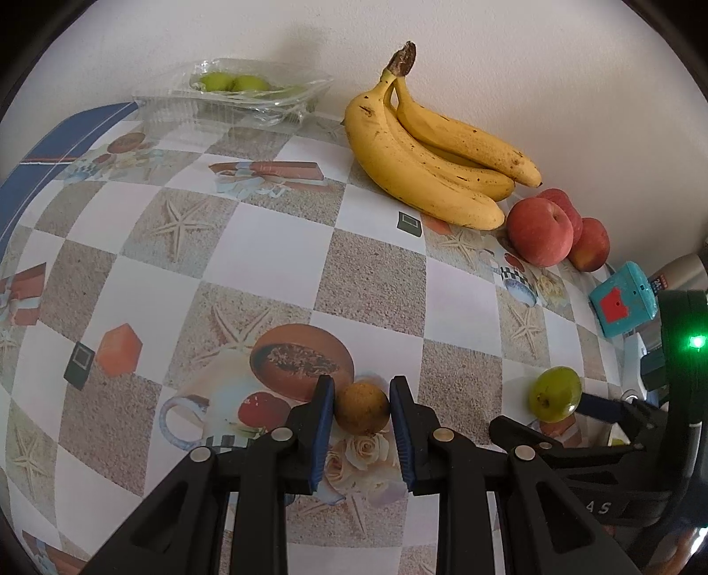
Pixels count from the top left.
Q1. From where the camera is, is the spot at (340, 376) the more distant one compared to the spot at (430, 208)?
A1. No

Q2. Quick sanity check: the spot at (235, 408) more than 6 cm out from the camera?
A2. Yes

Q3. So how far away from us is the spot at (521, 242) in this picture?
A3. Estimated at 22.1 cm.

